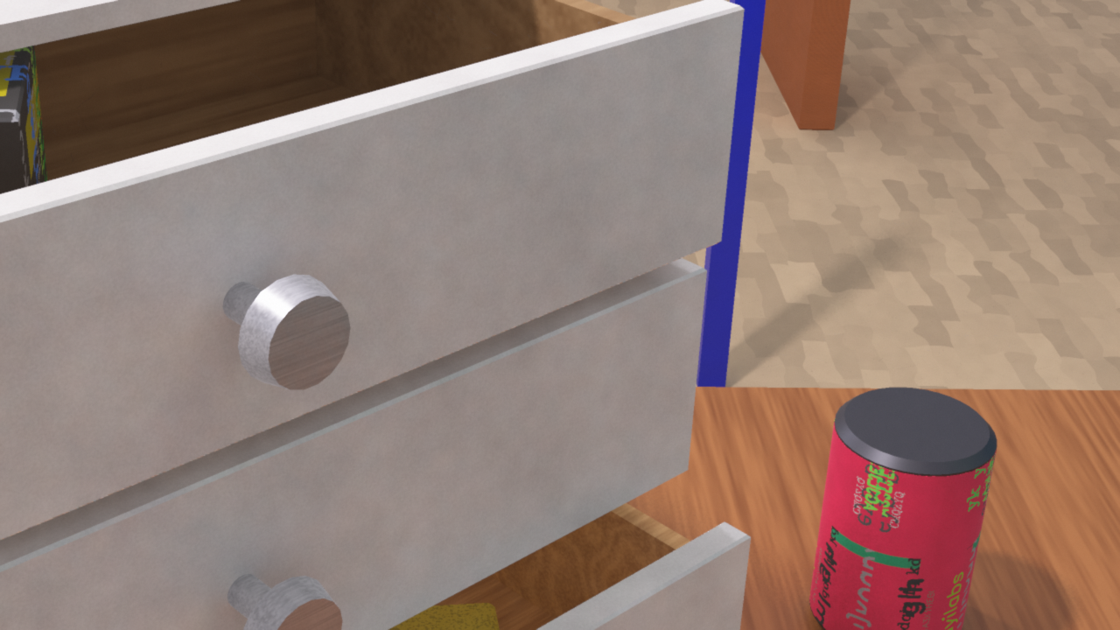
### distance from camera to the can at x=901, y=512?
Estimated at 77.6 centimetres.

### distance from camera to pixel x=713, y=332?
Estimated at 230.4 centimetres.

### distance from camera to pixel x=247, y=501?
Estimated at 45.7 centimetres.

